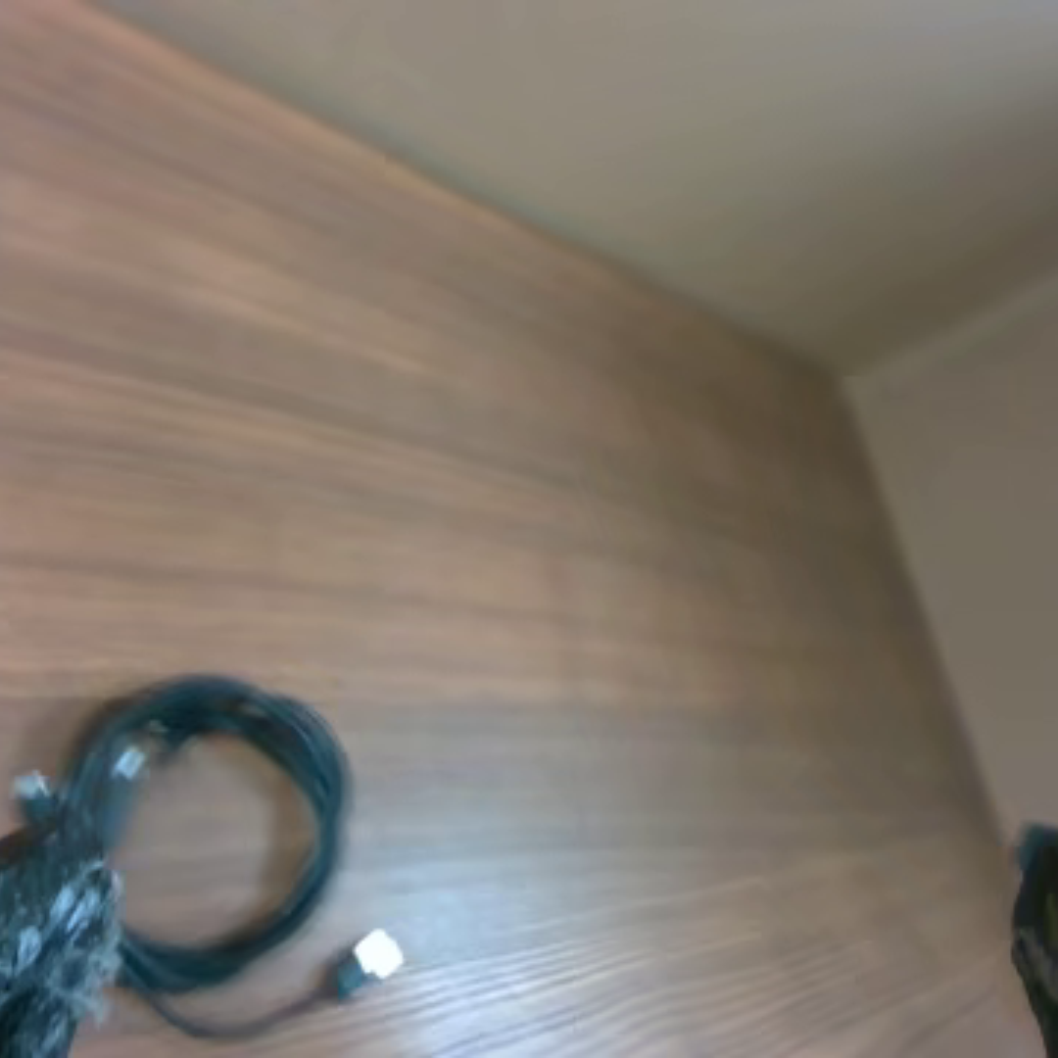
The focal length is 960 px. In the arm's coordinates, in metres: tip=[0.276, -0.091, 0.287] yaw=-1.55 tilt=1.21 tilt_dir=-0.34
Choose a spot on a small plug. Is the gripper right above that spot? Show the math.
Small plug: pixel (374, 959)
Going straight down, the gripper lands: left of the image
Error right in the image ≈ 0.173 m
Error up in the image ≈ 0.054 m
Image right, in the arm's axes = (cos(yaw), sin(yaw)) = (cos(-1.55), sin(-1.55)) = (0.021, -1.000)
Image up, in the arm's axes = (-sin(yaw), cos(yaw)) = (1.000, 0.021)
Move = error right · image right + error up · image up = 0.173 · (0.021, -1.000) + 0.054 · (1.000, 0.021) = (0.058, -0.172) m
New position = tip + move = (0.276, -0.091) + (0.058, -0.172) = (0.334, -0.263) m
Distance to move = √(0.058² + (-0.172)²) = 0.182 m
Lined up (within 0.02 m)? 0.182 ≥ 0.02, so no
